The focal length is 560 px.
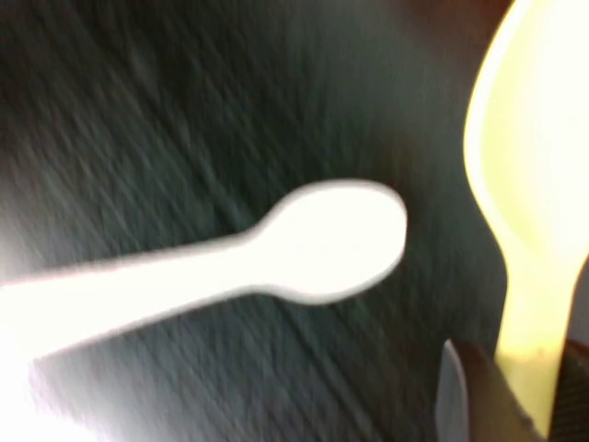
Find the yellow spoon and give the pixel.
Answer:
[534, 184]

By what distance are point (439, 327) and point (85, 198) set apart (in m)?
0.15

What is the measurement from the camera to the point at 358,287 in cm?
22.4

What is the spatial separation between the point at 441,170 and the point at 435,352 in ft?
0.24

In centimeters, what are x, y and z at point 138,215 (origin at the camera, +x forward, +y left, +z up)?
(23.0, 6.4, 0.7)

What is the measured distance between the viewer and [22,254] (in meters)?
0.23

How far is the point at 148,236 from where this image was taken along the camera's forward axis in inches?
9.07

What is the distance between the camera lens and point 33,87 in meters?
0.23

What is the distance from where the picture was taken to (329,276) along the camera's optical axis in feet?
0.74

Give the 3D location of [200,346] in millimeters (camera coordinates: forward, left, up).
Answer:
(232, 38, -47)

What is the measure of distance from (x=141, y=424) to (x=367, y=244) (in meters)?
0.12

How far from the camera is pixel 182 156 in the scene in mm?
228

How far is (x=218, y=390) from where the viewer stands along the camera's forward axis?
0.760 feet

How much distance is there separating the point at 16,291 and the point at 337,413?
14.2cm

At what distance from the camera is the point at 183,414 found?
0.23 metres
